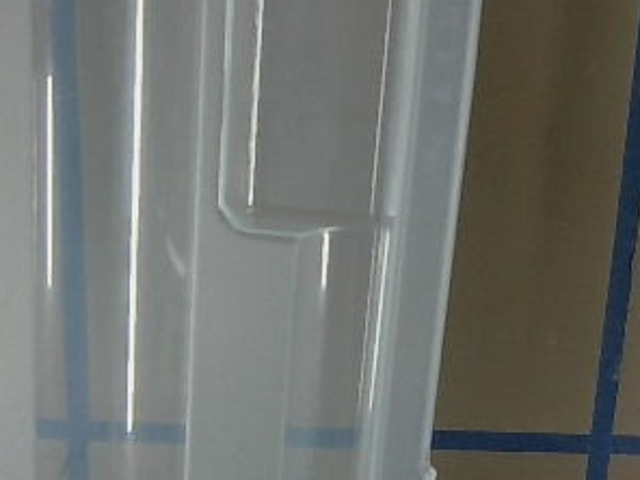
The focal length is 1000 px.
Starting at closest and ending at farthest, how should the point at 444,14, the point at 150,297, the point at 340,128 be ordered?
the point at 444,14, the point at 340,128, the point at 150,297

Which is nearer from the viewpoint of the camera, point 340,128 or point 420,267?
point 420,267

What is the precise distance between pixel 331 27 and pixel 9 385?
215 millimetres

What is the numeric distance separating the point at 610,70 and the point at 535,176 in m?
0.054

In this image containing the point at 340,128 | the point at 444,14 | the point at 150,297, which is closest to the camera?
the point at 444,14

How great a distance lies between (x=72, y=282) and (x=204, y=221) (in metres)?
0.064

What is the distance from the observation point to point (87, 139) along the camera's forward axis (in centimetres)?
42.2

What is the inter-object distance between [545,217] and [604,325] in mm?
58

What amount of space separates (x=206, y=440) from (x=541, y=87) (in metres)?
0.219

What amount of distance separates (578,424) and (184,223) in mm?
199

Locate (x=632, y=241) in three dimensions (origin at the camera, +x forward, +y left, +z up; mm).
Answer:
(424, -135, -1)

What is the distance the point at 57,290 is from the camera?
447mm

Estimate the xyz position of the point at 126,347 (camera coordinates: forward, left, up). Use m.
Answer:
(0.455, 0.084, -0.046)

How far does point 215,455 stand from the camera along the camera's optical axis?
0.473 m

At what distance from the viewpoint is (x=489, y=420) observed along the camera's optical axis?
45.9 centimetres

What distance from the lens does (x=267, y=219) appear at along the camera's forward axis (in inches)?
16.94

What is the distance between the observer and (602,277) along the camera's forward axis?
43.1 cm

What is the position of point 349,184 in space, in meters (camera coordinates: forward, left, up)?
(0.423, -0.012, 0.023)

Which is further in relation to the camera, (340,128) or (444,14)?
(340,128)

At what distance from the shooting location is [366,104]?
40.9cm

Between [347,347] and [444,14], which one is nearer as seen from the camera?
[444,14]

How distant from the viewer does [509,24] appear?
39.4 cm

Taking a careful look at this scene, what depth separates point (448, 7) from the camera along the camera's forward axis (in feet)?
0.670
